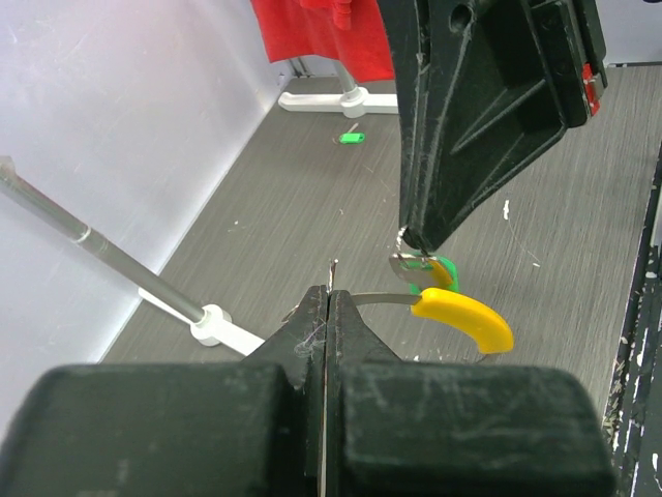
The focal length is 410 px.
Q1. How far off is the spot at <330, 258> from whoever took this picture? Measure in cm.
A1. Maybe 61.3 cm.

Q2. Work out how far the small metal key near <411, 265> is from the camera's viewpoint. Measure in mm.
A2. 154 mm from the camera.

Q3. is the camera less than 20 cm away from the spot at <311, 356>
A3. yep

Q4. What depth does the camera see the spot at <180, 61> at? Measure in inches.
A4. 28.7 in or so.

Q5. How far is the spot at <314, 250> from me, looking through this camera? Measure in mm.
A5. About 633 mm from the camera.

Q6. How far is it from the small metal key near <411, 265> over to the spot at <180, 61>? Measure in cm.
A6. Best guess: 73.6 cm.

